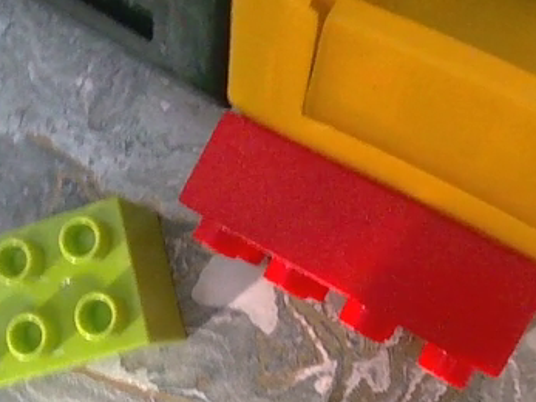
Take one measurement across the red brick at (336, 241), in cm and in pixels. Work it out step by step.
Physical size ≈ 6.3 cm
Endpoints: (195, 168), (520, 338)
Size in pixels = √((520 − 195)² + (338 − 168)²) = 367 px
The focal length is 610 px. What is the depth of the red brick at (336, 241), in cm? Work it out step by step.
Depth = focal length × physical size / size in pixels = 610 × 6.3 / 367 = 10.5 cm
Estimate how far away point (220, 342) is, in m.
0.139
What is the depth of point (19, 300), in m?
0.127
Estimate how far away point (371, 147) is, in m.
0.097
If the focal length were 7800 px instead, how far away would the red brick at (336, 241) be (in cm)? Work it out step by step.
Depth = focal length × physical size / size in pixels = 7800 × 6.3 / 367 = 133.9 cm
